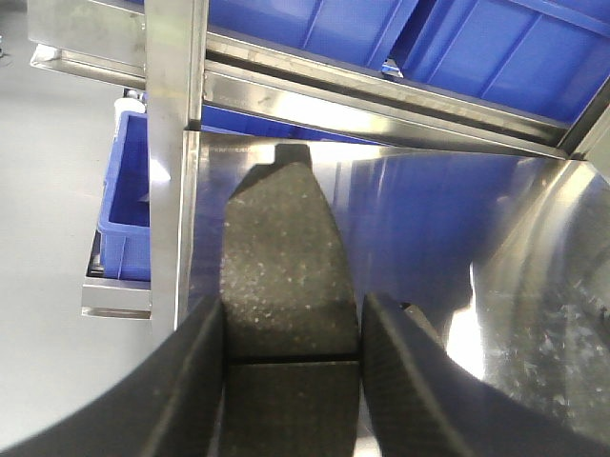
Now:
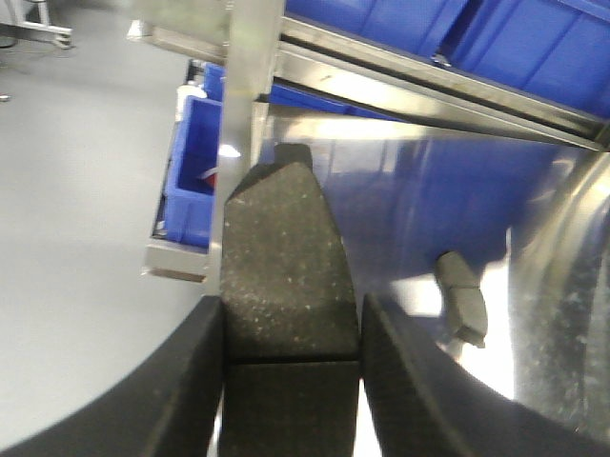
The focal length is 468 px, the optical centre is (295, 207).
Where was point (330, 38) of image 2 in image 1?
[266, 53]
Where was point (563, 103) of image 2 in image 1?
[523, 109]
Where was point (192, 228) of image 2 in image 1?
[130, 263]
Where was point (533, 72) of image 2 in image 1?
[490, 79]
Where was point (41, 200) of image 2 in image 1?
out of view
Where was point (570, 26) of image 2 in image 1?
[528, 27]
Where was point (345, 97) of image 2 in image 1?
[287, 119]
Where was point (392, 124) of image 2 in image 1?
[343, 145]
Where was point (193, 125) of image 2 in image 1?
[132, 142]
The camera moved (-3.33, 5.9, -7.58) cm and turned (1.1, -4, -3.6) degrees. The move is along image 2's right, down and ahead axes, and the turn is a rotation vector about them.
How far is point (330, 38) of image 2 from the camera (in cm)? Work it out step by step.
Same point in image 1: (266, 53)
Lens distortion: small
Corrected for the turn = (266, 53) rotated by (-1.1, 4, 3.6) degrees = (308, 63)
Parallax in y = 63 − 38 = 25 px
Pixels from centre = 63 − 207 = -144 px
Depth = (focal length × move down − pixels from centre × move ahead) / parallax = (468 × 5.9 − (-144) × (-7.58)) / 25 = (2761.2 − 1091.52) / 25 = 1669.68 / 25 = 66.8 cm
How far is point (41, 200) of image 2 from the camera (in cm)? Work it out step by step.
Same point in image 1: out of view, so can't triangulate
Estimated depth ≈ 149.1 cm
